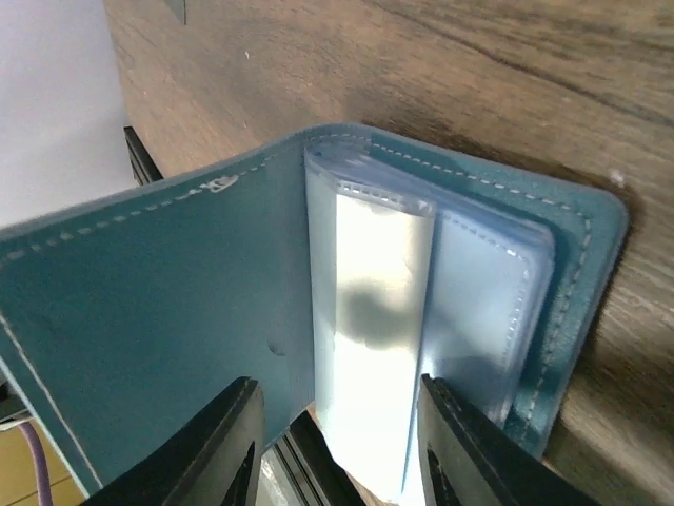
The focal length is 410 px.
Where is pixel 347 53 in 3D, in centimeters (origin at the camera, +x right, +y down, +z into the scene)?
(0.3, -5.1, 10.5)

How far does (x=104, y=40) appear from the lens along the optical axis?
18.25 inches

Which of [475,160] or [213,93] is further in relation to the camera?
[213,93]

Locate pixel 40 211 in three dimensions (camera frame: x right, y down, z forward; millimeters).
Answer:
(-395, -56, 545)

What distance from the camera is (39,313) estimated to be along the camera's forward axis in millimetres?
73

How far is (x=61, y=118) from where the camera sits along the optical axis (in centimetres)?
49.0

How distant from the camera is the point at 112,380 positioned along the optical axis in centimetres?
8.7

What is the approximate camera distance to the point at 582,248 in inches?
2.56

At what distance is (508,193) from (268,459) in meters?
0.29

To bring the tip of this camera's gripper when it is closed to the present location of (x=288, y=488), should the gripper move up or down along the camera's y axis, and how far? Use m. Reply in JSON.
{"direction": "down", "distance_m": 0.126}

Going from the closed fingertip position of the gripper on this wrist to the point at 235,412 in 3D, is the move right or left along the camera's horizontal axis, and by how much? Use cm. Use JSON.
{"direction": "left", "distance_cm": 2.0}

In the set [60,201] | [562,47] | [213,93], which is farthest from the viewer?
[60,201]

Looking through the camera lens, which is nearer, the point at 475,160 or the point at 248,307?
the point at 475,160

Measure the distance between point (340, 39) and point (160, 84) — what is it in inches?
8.96

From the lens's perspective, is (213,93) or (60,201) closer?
(213,93)

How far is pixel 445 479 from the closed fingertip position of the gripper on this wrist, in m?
0.03

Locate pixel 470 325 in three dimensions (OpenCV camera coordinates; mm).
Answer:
(27, 14, 81)

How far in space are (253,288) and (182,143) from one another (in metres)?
0.21

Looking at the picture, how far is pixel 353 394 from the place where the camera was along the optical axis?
0.387ft

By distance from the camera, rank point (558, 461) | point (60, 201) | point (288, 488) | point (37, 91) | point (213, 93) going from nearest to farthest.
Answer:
point (558, 461) < point (213, 93) < point (288, 488) < point (37, 91) < point (60, 201)

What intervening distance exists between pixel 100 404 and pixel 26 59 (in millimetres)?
510

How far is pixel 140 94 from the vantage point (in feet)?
1.18

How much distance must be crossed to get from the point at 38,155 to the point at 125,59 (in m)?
0.22

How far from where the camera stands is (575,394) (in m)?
0.08

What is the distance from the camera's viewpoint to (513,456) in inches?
2.34

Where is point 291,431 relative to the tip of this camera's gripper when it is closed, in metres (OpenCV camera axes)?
(-0.027, 0.071, 0.146)

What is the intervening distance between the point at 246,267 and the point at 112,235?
0.110 feet
